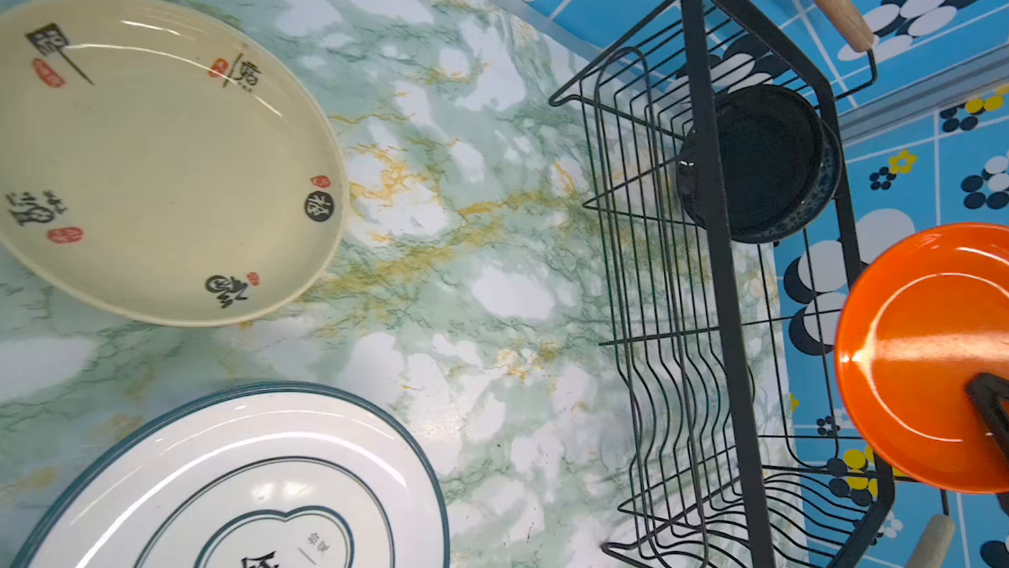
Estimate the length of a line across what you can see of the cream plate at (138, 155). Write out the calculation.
Physical size ~ 15.4 cm
Edge pixels: (72, 295), (219, 20)
Apparent size = sqrt((219 - 72)**2 + (295 - 20)**2) = 312 px
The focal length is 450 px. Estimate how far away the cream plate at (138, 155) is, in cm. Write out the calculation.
Distance from the camera = focal length * physical size / apparent size = 450 * 15.4 / 312 = 22.2 cm
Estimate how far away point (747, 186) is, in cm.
51.3
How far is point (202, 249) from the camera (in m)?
0.238
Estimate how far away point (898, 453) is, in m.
0.280
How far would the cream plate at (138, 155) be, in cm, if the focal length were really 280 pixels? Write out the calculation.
Distance from the camera = focal length * physical size / apparent size = 280 * 15.4 / 312 = 13.8 cm
